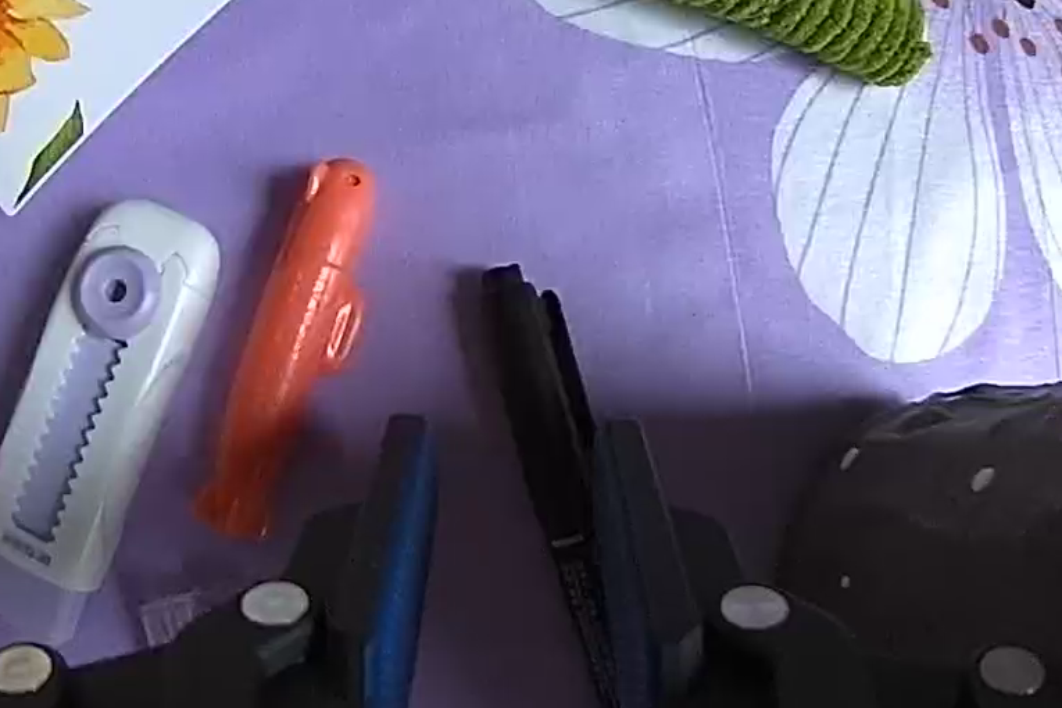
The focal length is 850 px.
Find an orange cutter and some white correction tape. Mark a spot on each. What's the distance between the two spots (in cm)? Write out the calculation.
Orange cutter: pixel (295, 351), depth ≈ 13.5 cm
White correction tape: pixel (100, 393), depth ≈ 12.5 cm
Gap in the image plane ≈ 3.2 cm
Depth gap = 13.5 - 12.5 = 1.0 cm
Straight-line distance = √(gap in the image plane² + depth gap²) = √(3.2² + 1.0²) = 3.4 cm
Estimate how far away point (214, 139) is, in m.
0.152
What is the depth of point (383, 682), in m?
0.076
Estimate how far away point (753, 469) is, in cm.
15.1
